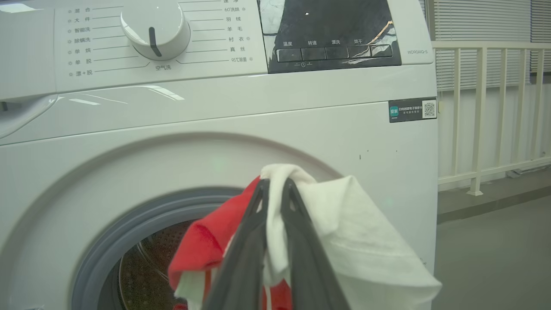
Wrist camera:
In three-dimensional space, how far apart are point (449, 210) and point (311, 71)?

Roughly 1474mm in a straight line.

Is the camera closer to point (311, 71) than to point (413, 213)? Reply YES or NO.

YES

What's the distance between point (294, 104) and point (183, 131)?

Close to 108mm.

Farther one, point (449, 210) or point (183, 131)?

I'd go with point (449, 210).

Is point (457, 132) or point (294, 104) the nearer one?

It looks like point (294, 104) is nearer.

